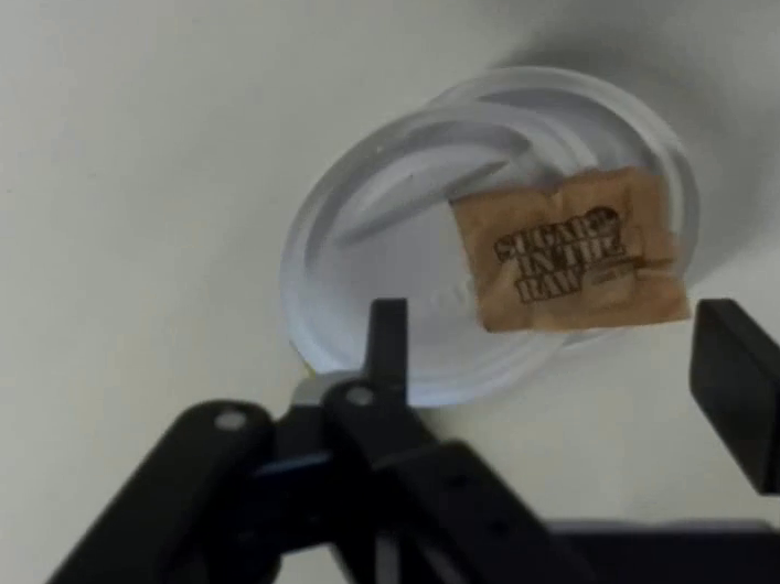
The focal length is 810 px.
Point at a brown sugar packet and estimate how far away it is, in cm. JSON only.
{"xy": [575, 251], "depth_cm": 22.3}
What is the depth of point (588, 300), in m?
0.225
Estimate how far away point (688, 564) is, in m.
0.090
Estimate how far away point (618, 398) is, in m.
0.281
